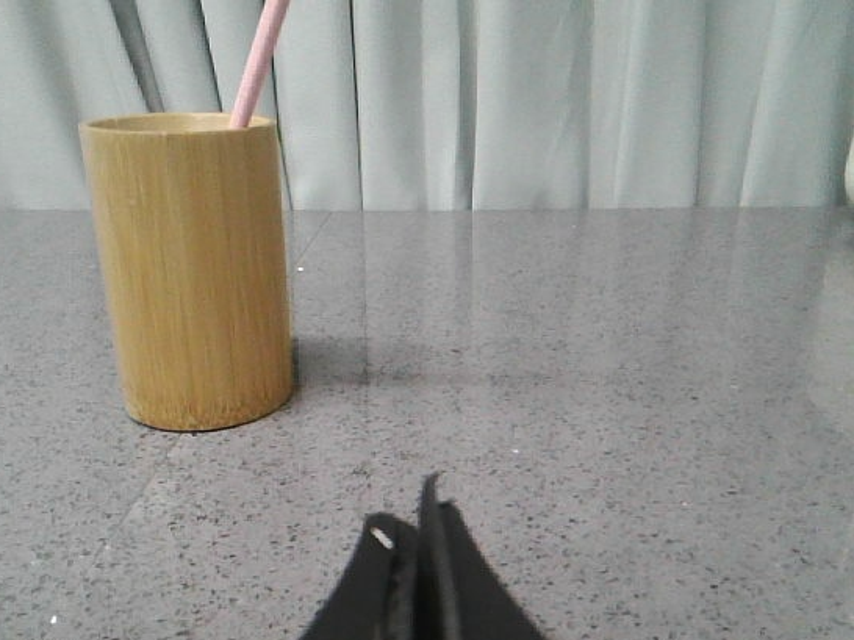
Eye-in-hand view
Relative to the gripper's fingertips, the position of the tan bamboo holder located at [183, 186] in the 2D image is higher.
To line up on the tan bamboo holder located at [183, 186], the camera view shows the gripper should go up.
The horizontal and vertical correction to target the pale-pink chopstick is 5.3 cm to the left and 8.3 cm up.
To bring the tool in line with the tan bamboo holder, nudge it left.
